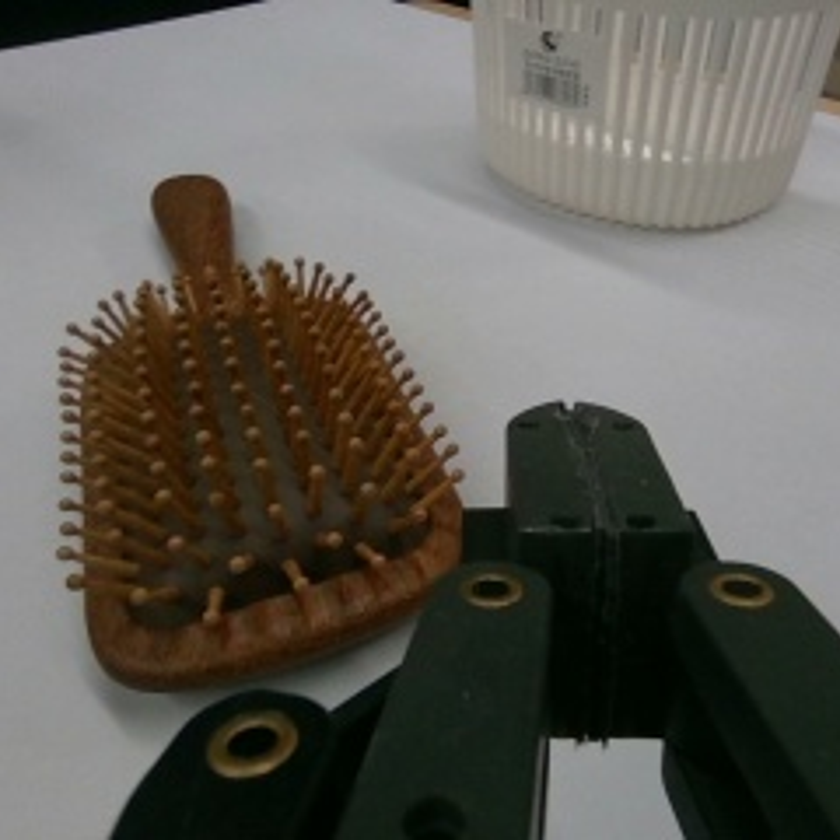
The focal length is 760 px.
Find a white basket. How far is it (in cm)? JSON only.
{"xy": [645, 96], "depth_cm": 27.7}
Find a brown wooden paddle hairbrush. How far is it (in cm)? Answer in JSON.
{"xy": [271, 530], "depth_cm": 15.7}
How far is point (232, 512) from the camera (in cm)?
15.8
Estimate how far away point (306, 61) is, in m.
0.492
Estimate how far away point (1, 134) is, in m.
0.384
